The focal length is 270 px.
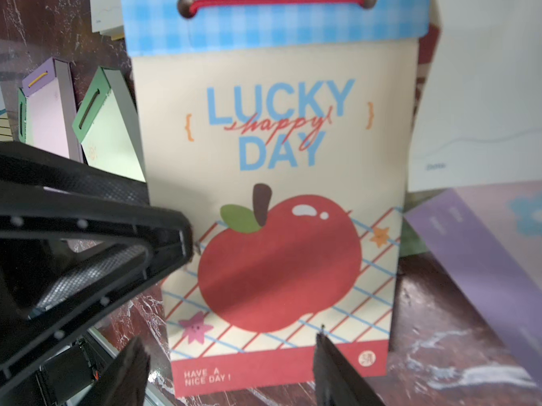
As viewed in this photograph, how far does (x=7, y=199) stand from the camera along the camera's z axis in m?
0.06

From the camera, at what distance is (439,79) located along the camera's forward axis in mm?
99

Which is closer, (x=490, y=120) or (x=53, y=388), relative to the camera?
(x=490, y=120)

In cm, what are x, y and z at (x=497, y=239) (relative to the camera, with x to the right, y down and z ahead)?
(6.9, 1.1, 9.8)

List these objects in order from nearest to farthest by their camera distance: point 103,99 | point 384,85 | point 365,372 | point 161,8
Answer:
point 161,8, point 384,85, point 365,372, point 103,99

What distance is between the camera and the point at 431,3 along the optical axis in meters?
0.10

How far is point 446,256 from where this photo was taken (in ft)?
0.36

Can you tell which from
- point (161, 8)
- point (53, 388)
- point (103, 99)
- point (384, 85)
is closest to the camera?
point (161, 8)

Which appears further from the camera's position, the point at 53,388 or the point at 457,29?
the point at 53,388

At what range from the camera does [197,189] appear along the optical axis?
92 mm

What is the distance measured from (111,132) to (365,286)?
0.21 metres

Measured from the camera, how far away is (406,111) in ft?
0.34

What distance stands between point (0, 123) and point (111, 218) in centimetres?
68.9

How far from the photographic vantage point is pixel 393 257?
0.391 ft

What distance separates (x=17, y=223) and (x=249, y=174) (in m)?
0.07

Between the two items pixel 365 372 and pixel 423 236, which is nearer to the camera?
pixel 423 236

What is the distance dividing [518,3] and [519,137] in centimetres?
3.5

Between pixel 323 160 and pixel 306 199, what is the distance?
1.4 cm

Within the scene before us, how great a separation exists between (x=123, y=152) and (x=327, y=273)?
177mm

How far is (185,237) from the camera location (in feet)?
0.28

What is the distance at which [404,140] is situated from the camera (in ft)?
0.35

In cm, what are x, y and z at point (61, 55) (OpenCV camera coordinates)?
(-23.4, -15.4, 26.2)

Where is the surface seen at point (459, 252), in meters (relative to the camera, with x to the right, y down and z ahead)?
(0.063, 0.016, 0.106)
